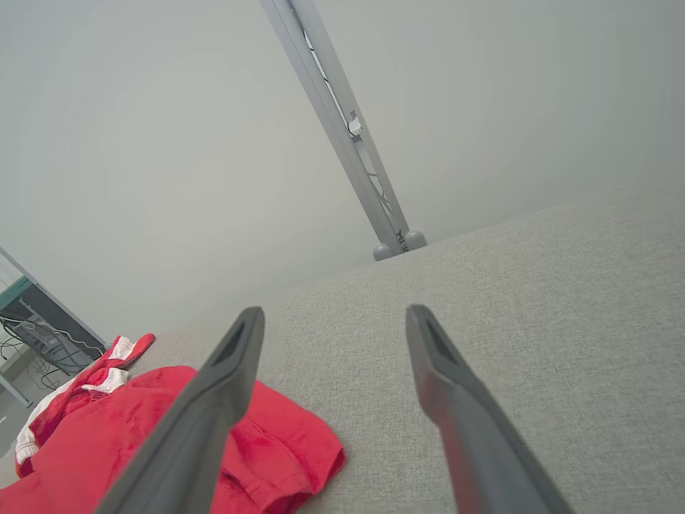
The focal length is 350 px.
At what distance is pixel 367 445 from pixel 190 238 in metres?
0.69

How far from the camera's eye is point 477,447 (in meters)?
0.06

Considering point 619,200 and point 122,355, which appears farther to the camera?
point 122,355

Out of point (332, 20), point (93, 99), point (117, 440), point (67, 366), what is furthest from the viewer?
point (67, 366)

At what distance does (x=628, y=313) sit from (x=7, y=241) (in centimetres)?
125.6

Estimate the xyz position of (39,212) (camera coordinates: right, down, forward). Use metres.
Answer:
(-0.732, -0.108, 0.809)

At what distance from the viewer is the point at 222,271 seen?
2.770ft

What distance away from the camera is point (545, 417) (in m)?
0.21

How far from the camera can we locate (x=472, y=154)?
24.67 inches

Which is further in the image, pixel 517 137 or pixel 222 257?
pixel 222 257

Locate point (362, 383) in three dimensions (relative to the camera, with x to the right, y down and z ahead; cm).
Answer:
(1.6, 10.2, 28.7)

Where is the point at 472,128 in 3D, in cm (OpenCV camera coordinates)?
(22.1, -21.8, 60.2)

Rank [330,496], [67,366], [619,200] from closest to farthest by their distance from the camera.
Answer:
1. [330,496]
2. [619,200]
3. [67,366]

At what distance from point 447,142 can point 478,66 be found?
0.408ft

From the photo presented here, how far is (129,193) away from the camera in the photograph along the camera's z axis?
0.75m

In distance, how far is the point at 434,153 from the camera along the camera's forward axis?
635 mm

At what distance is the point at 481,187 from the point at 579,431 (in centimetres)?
53.0

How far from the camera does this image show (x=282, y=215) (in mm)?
739

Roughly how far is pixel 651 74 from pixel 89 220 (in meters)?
1.11

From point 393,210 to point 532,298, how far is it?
1.448ft

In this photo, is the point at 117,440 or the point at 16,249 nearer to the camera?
the point at 117,440

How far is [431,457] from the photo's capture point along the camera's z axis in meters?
0.22

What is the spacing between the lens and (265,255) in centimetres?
80.1
